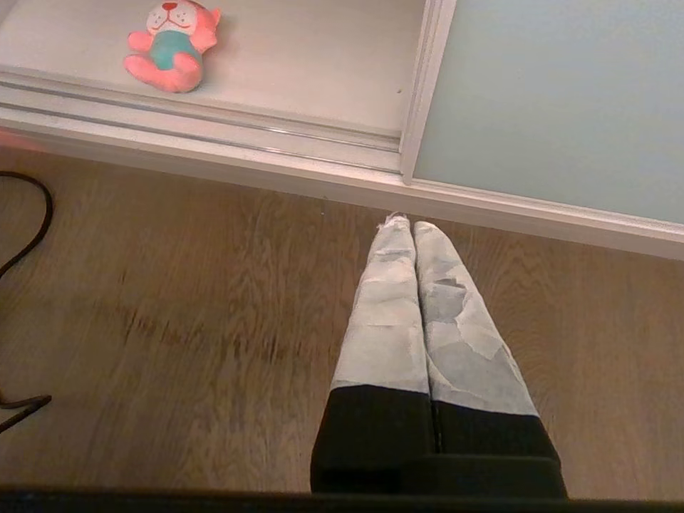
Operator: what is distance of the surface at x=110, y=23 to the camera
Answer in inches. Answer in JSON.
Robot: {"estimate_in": 34.2}
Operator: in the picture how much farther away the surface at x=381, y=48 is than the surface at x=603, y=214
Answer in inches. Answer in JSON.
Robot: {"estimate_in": 5.3}
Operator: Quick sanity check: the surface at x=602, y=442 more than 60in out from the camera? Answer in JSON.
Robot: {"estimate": false}
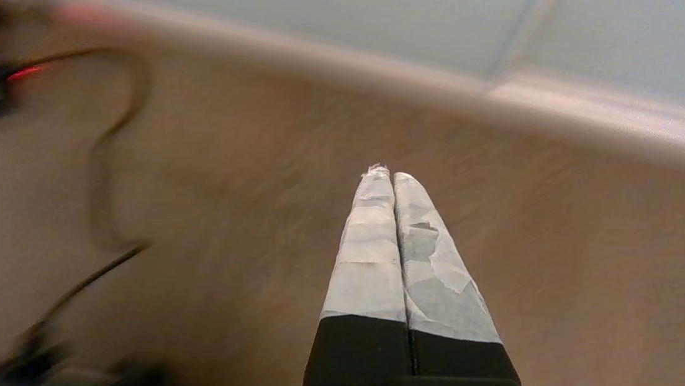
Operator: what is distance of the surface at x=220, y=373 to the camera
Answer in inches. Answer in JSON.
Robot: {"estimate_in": 26.8}
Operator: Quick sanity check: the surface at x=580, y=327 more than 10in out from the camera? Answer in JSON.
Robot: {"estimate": true}
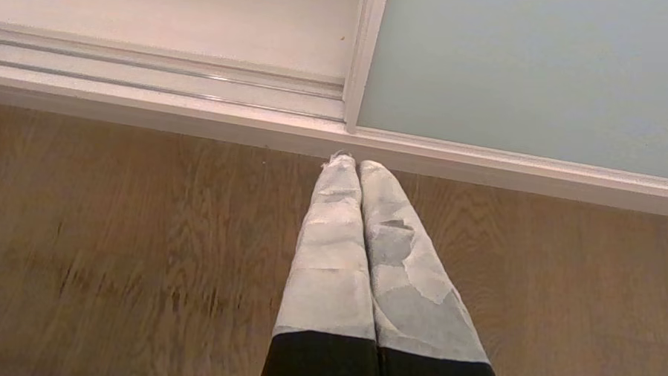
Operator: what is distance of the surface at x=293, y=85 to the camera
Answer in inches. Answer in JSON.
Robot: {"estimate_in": 31.8}
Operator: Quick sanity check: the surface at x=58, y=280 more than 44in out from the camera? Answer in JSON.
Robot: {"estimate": false}
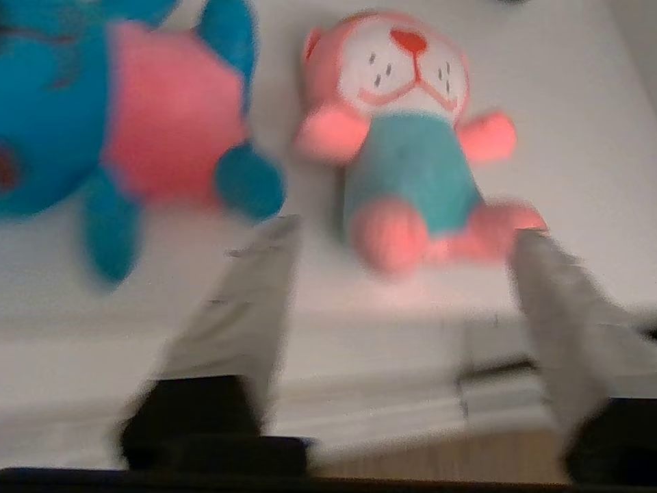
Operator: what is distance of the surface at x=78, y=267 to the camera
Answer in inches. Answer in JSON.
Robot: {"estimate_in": 8.5}
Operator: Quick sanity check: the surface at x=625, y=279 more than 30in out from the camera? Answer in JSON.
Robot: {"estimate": false}
